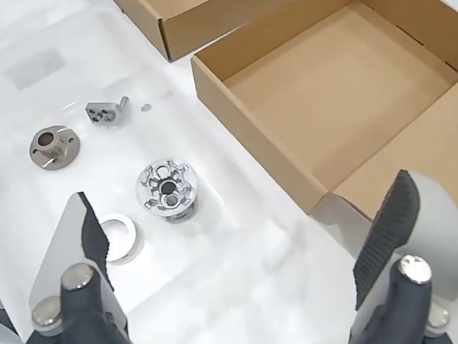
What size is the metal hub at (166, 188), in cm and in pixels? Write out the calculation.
Actual span: about 6.0 cm
Edges: (161, 216), (173, 159)
Apparent span = sqrt((173 - 161)^2 + (216 - 159)^2) = 58 px
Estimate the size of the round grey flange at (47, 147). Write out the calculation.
Actual span: about 5.1 cm
Edges: (30, 147), (79, 147)
Apparent span = 79 - 30 = 49 px
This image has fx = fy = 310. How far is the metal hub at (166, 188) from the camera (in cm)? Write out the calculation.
Depth = focal length * actual span / apparent span = 310 * 6.0 / 58 = 32.1 cm
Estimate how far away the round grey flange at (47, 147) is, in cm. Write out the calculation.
Depth = focal length * actual span / apparent span = 310 * 5.1 / 49 = 32.3 cm
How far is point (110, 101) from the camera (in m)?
0.37
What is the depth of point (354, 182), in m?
0.26
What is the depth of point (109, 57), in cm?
39.8
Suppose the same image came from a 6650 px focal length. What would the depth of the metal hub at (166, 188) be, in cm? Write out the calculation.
Depth = focal length * actual span / apparent span = 6650 * 6.0 / 58 = 687.9 cm
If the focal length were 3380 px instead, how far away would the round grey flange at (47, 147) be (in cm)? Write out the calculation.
Depth = focal length * actual span / apparent span = 3380 * 5.1 / 49 = 351.8 cm
